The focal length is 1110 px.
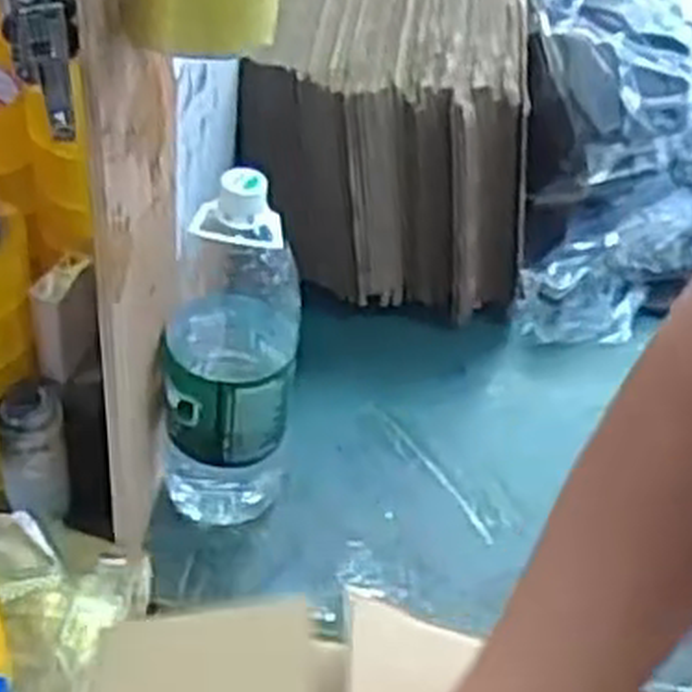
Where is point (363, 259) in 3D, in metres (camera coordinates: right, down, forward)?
(0.016, -0.085, 1.108)

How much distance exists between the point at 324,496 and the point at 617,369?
0.353m

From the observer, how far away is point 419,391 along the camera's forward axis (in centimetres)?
109.2

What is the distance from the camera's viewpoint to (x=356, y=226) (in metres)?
1.087

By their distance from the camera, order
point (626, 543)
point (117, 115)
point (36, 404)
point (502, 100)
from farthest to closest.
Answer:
1. point (502, 100)
2. point (36, 404)
3. point (117, 115)
4. point (626, 543)

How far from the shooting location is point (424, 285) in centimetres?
113.9

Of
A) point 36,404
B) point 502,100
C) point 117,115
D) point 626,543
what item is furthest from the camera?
point 502,100

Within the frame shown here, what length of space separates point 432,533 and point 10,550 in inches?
14.37

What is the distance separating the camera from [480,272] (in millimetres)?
1115

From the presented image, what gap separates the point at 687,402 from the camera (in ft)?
1.498

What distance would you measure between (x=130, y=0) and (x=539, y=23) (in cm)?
71.6

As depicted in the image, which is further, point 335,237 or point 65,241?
point 335,237

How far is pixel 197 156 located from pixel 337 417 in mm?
286

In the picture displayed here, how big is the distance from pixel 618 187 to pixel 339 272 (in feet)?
1.029

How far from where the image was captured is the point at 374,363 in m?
1.105

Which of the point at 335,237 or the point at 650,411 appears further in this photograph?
the point at 335,237

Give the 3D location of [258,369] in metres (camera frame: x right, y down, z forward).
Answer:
(-0.072, 0.019, 0.898)

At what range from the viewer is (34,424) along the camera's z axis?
0.795 metres

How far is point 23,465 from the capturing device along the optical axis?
0.813 m

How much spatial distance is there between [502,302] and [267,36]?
1.958ft

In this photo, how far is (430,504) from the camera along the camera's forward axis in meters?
0.987

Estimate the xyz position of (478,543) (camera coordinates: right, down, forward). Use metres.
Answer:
(0.112, 0.169, 0.966)

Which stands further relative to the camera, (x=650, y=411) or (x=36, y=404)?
(x=36, y=404)
